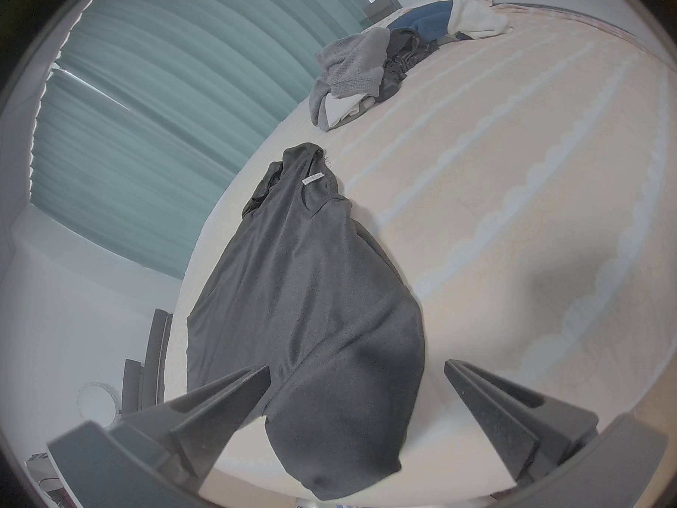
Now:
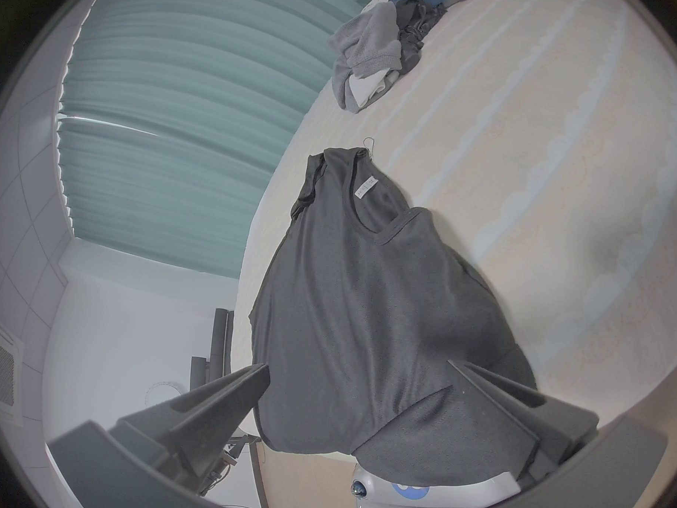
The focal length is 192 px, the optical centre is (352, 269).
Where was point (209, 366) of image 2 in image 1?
[143, 372]
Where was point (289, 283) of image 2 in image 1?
[228, 296]
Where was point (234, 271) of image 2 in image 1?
[179, 271]
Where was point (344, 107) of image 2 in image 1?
[316, 123]
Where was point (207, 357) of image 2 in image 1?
[141, 361]
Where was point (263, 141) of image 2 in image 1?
[233, 140]
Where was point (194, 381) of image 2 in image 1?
[127, 385]
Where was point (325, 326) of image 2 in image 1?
[258, 350]
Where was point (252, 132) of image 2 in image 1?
[224, 129]
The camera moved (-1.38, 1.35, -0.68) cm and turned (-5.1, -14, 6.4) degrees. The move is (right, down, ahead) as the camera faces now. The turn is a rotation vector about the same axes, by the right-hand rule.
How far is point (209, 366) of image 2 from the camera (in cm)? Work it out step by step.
In image 1: (143, 372)
Lens distortion: too large to triangulate
Depth by eye: about 166.2 cm
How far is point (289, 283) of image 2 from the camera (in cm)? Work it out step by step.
In image 1: (228, 296)
Lens distortion: too large to triangulate
Depth by eye: about 37.5 cm
